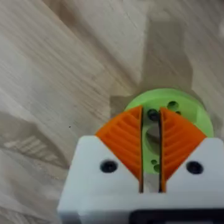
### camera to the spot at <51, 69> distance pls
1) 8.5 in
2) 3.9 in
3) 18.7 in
1)

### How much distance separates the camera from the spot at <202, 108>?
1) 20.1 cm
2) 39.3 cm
1)

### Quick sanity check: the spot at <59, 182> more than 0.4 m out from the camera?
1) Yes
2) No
2)

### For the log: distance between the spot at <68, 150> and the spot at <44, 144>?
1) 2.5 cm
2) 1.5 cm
1)

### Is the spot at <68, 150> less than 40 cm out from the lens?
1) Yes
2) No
1)

